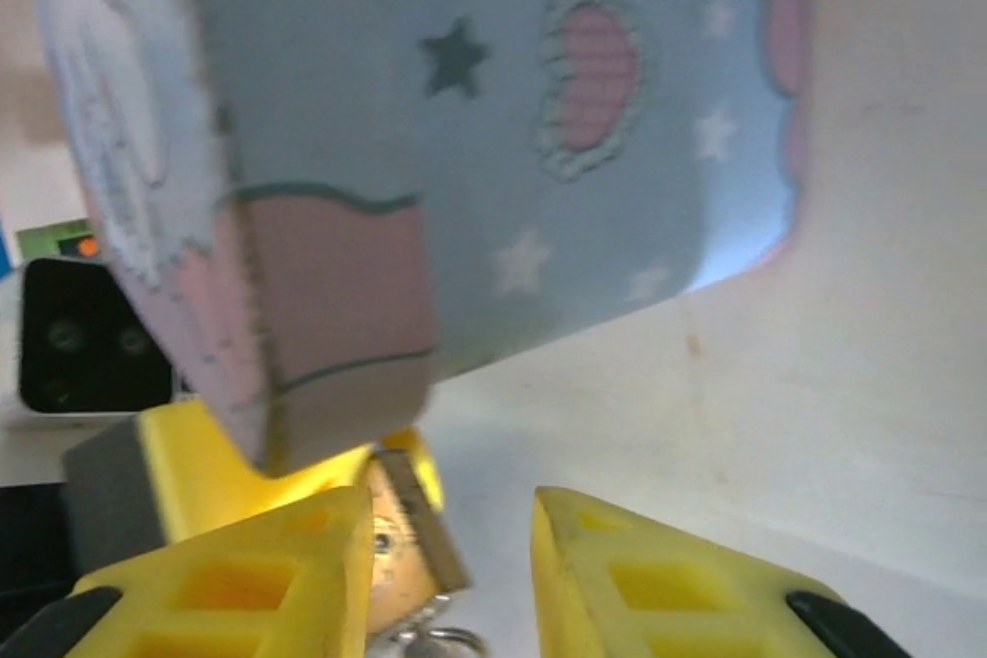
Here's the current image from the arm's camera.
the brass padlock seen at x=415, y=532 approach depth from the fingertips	0.007 m
